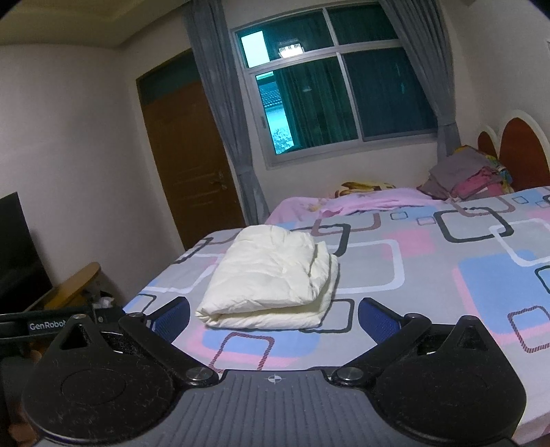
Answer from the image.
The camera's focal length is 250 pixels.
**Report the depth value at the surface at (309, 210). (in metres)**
It's about 1.450 m away.

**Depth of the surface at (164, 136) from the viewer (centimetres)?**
236.2 cm, roughly.

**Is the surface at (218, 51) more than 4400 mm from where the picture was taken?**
no

